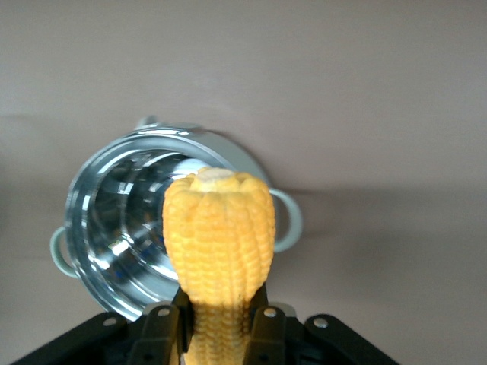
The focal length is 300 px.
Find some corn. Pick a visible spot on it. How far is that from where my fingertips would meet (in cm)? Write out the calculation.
Where the fingertips would meet: at (226, 290), depth: about 16.4 cm
Corn: at (218, 220), depth: about 11.3 cm
Forward = object depth - fingertip depth = 11.3 - 16.4 = -5.1 cm
Right of the fingertips: about 0.1 cm
Down from the fingertips: about -4.5 cm
Total distance = sqrt(forward^2 + right^2 + down^2) = sqrt((-5.1)^2 + 0.1^2 + (-4.5)^2) = 6.8 cm
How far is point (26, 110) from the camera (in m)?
0.48
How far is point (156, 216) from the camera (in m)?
0.42
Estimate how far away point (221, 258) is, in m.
0.12
